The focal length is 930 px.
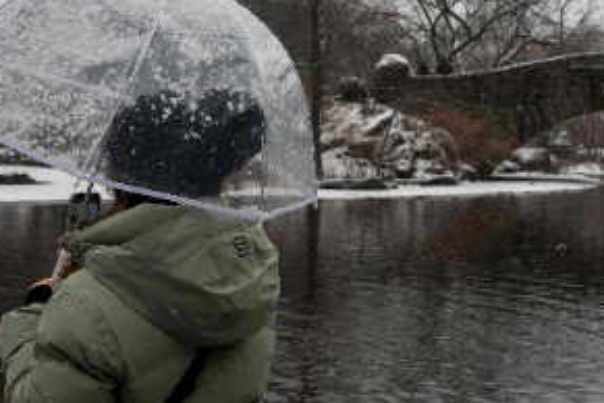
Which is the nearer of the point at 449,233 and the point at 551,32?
the point at 449,233

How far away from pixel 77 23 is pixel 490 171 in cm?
3347

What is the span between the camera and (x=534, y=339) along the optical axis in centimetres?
1005

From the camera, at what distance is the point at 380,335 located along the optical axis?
9.87m

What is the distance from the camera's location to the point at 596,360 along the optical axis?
9.29 m

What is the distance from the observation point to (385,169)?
31.8 meters

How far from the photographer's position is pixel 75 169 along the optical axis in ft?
7.00

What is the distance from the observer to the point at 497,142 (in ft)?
112

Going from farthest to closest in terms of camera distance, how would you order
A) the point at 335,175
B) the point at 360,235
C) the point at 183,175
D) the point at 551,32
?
the point at 551,32
the point at 335,175
the point at 360,235
the point at 183,175

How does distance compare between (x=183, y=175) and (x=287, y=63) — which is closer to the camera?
(x=183, y=175)

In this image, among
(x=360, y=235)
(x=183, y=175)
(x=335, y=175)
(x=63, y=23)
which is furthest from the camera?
(x=335, y=175)

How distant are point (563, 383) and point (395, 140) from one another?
80.0ft

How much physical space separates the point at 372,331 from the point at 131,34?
7.91 meters

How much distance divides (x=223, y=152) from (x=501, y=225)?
18911mm

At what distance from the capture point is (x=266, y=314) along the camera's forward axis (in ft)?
6.94

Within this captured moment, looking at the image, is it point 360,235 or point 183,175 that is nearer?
point 183,175

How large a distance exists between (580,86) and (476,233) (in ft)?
57.3

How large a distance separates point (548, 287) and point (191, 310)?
1187 centimetres

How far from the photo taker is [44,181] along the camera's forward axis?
2764cm

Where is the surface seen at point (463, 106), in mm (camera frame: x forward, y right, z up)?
(34131, 5936, 3481)

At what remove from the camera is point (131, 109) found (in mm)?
2283

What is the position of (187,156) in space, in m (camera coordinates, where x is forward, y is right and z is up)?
(2.19, -0.27, 0.11)

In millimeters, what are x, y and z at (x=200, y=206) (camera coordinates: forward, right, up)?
(2083, -228, -11)
